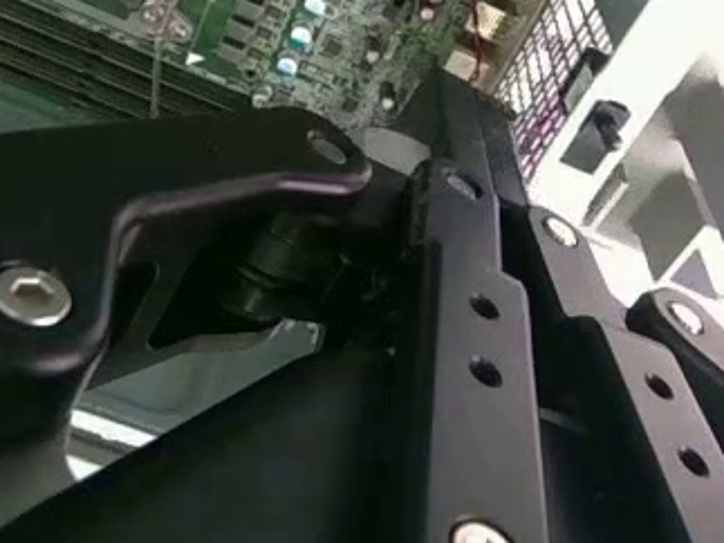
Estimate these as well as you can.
Taking depth into account, the spot at pixel (75, 160) and the spot at pixel (377, 95) are 28.6 centimetres apart.
From where the picture was taken, the spot at pixel (507, 353) is about 9.1 centimetres away.
Of the pair the spot at pixel (75, 160) and the spot at pixel (442, 16), the one farther out is the spot at pixel (442, 16).
The spot at pixel (99, 234) has a depth from the camera of 8.3 centimetres.
The estimated depth of the spot at pixel (377, 95) from the camera is 36.8 centimetres.
The spot at pixel (666, 528) lies at roughly 7.8 centimetres from the camera.
Between the spot at pixel (442, 16) and the spot at pixel (666, 528), the distance is 29.2 centimetres.
